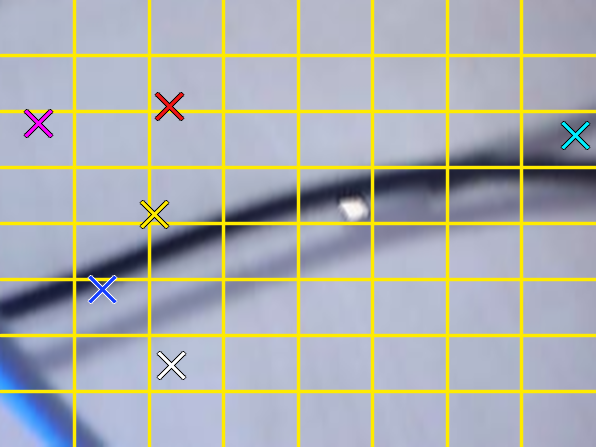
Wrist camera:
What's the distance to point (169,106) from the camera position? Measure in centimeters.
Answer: Estimated at 32.8 cm.
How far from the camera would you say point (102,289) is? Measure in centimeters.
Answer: The depth is 28.8 cm.
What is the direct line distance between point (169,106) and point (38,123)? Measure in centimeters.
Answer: Best guess: 4.6 cm.
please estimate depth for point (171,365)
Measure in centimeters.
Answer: 26.9 cm.
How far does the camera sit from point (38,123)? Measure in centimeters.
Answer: I'd estimate 33.3 cm.
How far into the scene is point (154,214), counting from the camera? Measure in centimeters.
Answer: Roughly 30.2 cm.
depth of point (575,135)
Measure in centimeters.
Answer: Approximately 29.3 cm.
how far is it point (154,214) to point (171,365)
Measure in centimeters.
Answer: About 5.5 cm.
